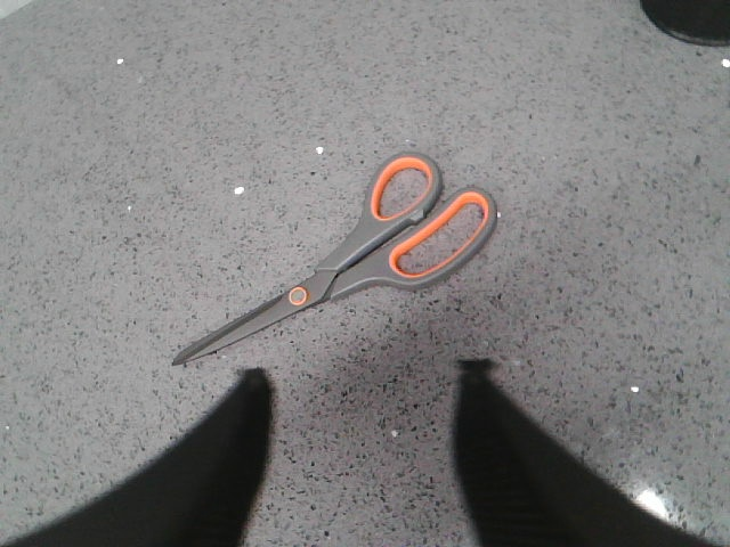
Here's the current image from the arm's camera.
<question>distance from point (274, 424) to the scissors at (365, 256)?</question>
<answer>10.4 centimetres</answer>
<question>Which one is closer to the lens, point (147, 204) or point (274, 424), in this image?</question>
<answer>Point (274, 424)</answer>
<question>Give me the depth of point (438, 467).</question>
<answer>28.0 centimetres</answer>
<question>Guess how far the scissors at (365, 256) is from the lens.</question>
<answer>32.4 centimetres</answer>
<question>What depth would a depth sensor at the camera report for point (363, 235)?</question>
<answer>32.1 centimetres</answer>
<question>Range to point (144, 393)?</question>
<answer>32.4 centimetres</answer>
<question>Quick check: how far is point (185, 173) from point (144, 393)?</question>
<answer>14.0 centimetres</answer>
